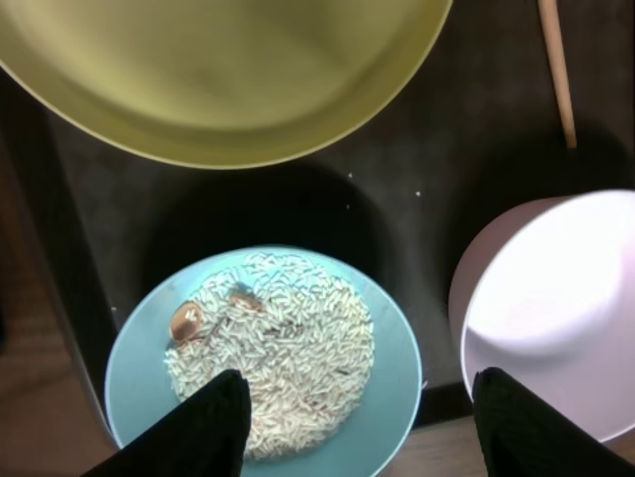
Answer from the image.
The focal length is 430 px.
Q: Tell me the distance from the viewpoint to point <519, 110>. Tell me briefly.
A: Looks like 191 mm.
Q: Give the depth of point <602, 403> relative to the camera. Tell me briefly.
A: Depth: 195 mm.
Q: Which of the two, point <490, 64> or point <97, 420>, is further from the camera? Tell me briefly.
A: point <97, 420>
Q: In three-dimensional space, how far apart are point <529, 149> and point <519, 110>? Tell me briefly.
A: Roughly 19 mm.
